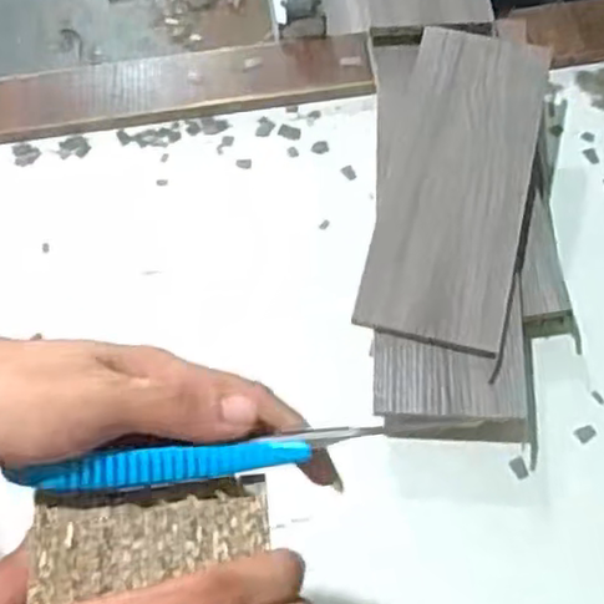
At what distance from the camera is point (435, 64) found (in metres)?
0.73

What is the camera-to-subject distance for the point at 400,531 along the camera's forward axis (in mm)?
631

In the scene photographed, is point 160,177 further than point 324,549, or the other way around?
point 160,177

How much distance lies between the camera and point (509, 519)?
2.067 feet

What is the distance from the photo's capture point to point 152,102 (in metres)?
0.79

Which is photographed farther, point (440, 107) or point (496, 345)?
point (440, 107)

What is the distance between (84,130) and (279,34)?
212 mm

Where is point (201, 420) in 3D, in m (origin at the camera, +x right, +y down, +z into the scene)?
(-0.039, 0.046, 0.326)

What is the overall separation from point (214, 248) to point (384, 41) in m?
0.25

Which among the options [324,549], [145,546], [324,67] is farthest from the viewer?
[324,67]

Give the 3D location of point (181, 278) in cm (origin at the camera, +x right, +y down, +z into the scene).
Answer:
(-10.6, -2.1, 73.0)

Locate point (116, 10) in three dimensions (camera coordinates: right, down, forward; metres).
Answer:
(-0.426, -0.670, 1.910)

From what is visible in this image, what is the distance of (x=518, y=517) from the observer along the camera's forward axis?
630 millimetres

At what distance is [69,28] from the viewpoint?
6.353 ft

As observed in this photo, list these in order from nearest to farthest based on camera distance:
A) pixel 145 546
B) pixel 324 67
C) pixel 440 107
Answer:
pixel 145 546 → pixel 440 107 → pixel 324 67

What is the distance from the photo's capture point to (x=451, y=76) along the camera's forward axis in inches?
28.52

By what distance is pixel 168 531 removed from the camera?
1.105ft

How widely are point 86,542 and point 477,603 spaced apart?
0.36 metres

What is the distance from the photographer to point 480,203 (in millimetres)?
668

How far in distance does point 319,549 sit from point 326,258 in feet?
0.81

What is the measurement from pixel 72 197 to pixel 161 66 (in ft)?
0.51

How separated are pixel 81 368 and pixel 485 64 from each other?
1.706ft

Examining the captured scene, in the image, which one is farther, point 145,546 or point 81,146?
point 81,146
